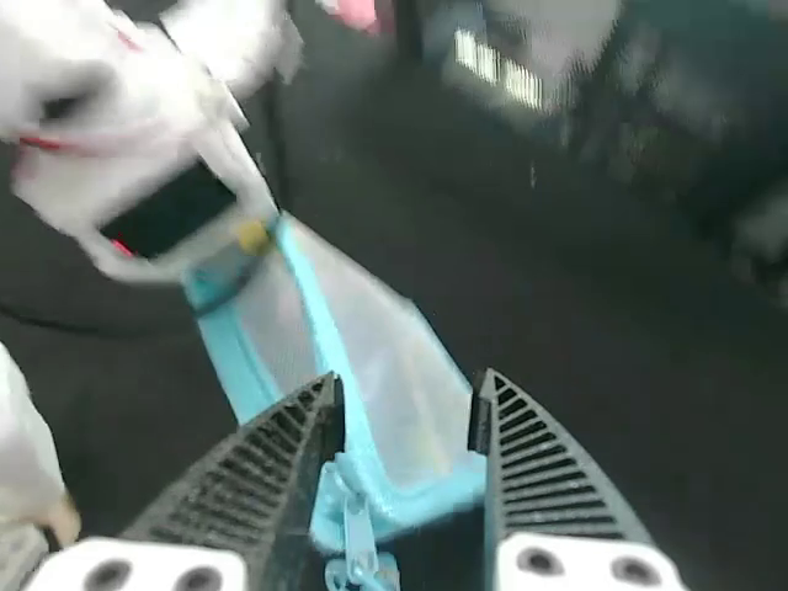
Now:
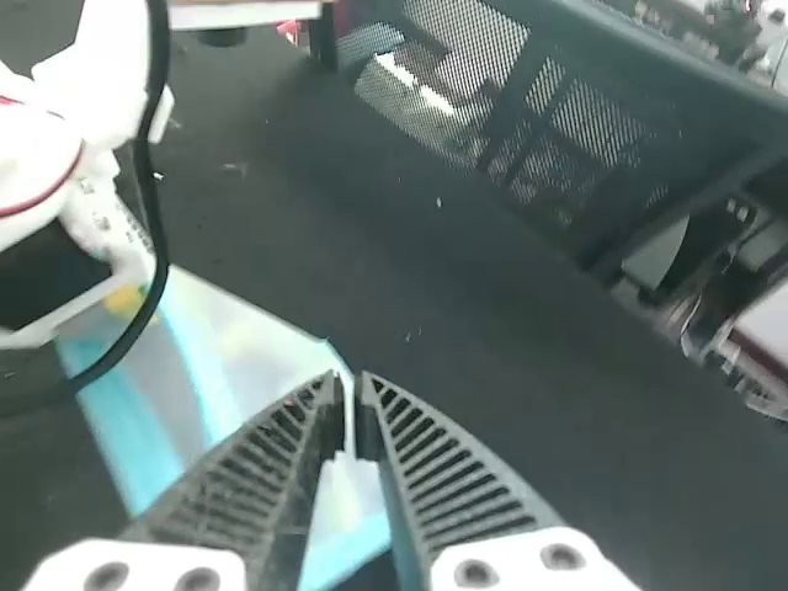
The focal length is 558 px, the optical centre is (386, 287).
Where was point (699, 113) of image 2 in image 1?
out of view
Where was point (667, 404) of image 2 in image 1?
out of view
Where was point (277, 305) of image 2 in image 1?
[373, 267]
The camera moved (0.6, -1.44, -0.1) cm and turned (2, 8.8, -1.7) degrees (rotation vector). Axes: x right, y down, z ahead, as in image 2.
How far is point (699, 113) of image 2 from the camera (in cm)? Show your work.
Same point in image 1: out of view, so can't triangulate
Depth ≈ 44.1 cm
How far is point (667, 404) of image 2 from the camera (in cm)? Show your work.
Same point in image 1: out of view, so can't triangulate
Depth ≈ 43.2 cm
